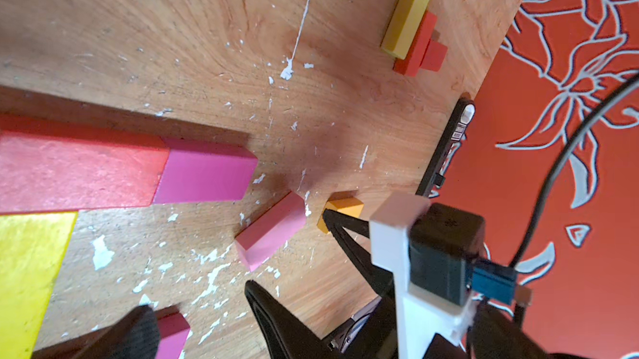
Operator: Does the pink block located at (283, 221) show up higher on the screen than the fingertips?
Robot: Yes.
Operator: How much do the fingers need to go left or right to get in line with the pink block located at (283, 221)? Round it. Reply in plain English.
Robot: To line the gripper up with the pink block located at (283, 221), it needs to move 0.02m to the left.
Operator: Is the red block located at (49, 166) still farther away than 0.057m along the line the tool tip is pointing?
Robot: no
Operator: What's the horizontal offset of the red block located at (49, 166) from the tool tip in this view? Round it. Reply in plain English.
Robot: The TCP must translate sideways to align with the red block located at (49, 166), by 0.10m to the left.
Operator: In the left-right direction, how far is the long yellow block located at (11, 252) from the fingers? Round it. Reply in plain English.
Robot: The lateral shift required before the jaws line up with the long yellow block located at (11, 252) is 0.11m to the left.
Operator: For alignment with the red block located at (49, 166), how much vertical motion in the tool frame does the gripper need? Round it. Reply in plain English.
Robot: In the eye-in-hand camera, the up/down gap between the gripper's aim and the red block located at (49, 166) is 0.03m up.
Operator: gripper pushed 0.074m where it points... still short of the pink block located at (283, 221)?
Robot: yes
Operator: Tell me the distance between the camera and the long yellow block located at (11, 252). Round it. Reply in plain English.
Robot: In this image, the depth of the long yellow block located at (11, 252) is roughly 0.12m.
